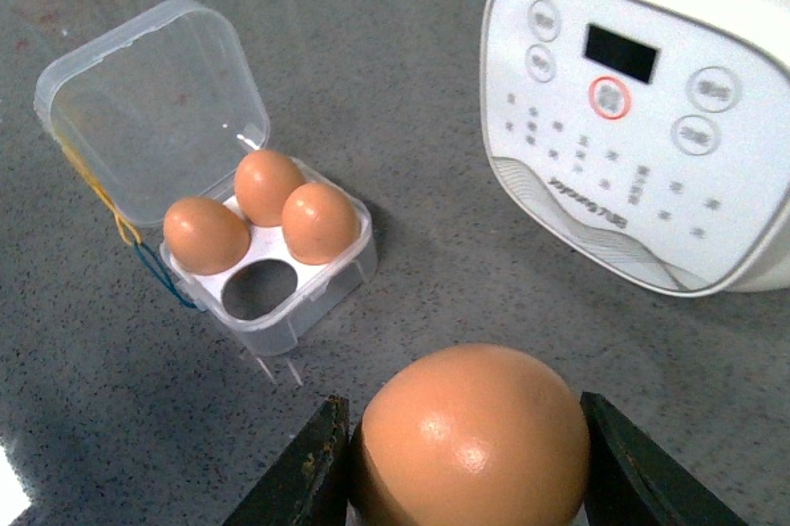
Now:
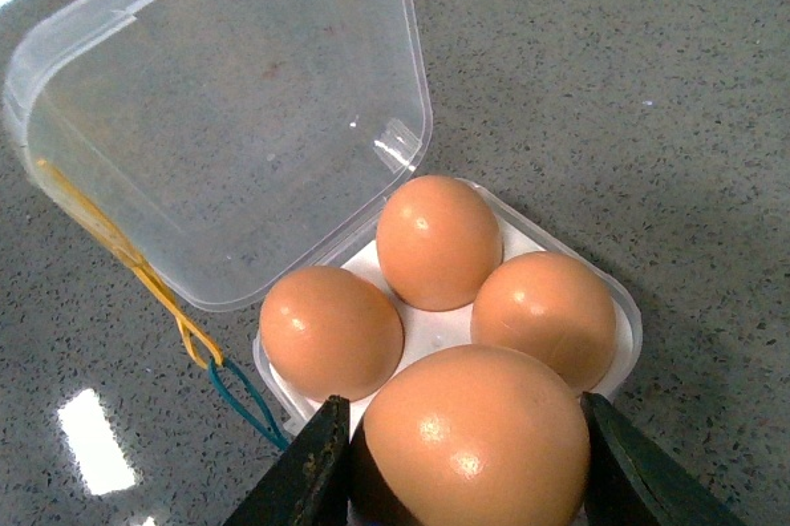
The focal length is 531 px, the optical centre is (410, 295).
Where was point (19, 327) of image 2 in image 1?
out of view
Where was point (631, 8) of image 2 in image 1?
[420, 64]
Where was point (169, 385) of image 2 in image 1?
[104, 296]
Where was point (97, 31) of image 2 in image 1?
[84, 66]
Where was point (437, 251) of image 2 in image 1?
[266, 189]
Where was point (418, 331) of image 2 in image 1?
[258, 237]
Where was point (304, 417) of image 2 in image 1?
[191, 283]
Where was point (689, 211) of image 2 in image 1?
[431, 180]
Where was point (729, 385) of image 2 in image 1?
[435, 265]
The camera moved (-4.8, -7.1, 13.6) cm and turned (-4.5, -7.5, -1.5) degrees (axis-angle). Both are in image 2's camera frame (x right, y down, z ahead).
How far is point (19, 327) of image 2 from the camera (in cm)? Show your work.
Same point in image 1: out of view, so can't triangulate
Depth ~ 26.9 cm
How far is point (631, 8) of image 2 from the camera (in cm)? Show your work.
Same point in image 1: (420, 64)
Lens distortion: small
With the camera's turn undone = (420, 64) rotated by (4.5, 7.5, 1.5) degrees = (499, 11)
Parallax in x = 499 - 631 = -132 px
Pixels from centre = 499 - 410 = 89 px
Depth = (focal length * move right - pixels from centre * move ahead) / parallax = (531 * (-4.8) - 89 * 13.6) / (-132) = (-2548.8 - 1210.4) / (-132) = -3759.2 / (-132) = 28.5 cm
